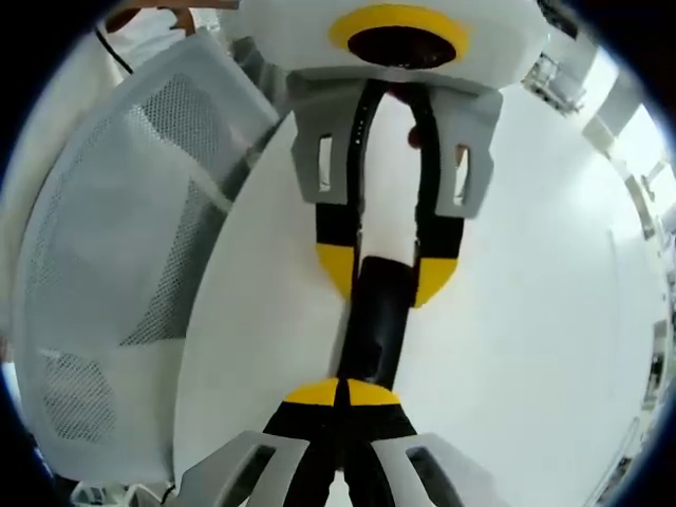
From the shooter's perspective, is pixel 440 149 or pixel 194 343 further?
pixel 194 343

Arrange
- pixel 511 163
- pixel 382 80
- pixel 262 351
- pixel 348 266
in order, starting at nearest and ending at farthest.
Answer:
1. pixel 382 80
2. pixel 348 266
3. pixel 262 351
4. pixel 511 163

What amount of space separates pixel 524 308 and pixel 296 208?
0.708 feet

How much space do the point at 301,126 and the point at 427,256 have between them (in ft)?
0.283

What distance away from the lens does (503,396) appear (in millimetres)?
126

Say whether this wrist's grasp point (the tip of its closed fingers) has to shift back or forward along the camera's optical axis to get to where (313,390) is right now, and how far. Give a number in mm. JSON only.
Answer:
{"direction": "back", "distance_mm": 39}

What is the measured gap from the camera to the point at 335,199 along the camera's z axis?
10.2 centimetres

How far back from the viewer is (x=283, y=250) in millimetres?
164

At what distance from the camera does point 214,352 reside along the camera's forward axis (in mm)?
144

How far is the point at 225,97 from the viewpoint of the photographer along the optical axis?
0.152m

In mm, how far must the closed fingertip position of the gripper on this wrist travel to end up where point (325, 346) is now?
27

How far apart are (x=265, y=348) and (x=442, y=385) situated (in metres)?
0.129

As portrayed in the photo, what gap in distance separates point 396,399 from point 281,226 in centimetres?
14.4

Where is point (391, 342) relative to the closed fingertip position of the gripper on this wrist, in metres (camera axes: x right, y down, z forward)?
(0.020, -0.011, 0.003)

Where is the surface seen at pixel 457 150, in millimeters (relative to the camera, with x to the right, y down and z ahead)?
(50, -51, 75)

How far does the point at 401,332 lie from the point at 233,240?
145mm

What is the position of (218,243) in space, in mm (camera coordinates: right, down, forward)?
(-102, -23, 168)

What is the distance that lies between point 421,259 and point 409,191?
0.093m

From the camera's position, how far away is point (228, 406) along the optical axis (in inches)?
5.20

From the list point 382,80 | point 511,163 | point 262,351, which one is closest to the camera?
point 382,80

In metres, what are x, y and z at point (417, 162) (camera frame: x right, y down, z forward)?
(0.074, -0.103, 0.186)

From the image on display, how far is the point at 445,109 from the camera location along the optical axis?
0.064 m

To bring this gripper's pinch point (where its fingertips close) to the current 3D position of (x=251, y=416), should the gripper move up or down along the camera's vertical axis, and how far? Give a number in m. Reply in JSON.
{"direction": "down", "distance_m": 0.052}

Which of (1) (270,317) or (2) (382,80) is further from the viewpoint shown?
(1) (270,317)

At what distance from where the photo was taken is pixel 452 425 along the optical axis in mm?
124

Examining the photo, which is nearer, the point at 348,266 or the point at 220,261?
the point at 348,266

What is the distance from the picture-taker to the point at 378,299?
0.450 feet
